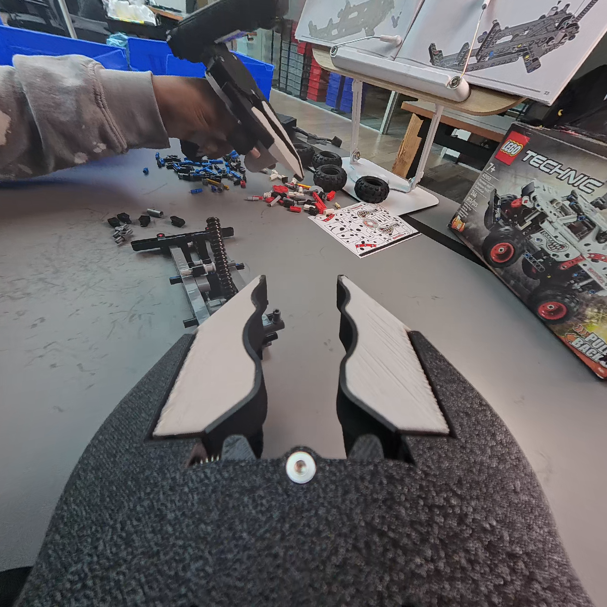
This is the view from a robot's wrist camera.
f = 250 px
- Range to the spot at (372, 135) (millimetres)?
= 3572
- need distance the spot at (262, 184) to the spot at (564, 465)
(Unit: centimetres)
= 46
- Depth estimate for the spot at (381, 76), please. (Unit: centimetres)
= 35
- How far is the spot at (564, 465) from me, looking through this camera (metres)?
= 0.18
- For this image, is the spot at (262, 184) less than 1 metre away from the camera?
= Yes
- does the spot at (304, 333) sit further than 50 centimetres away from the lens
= No
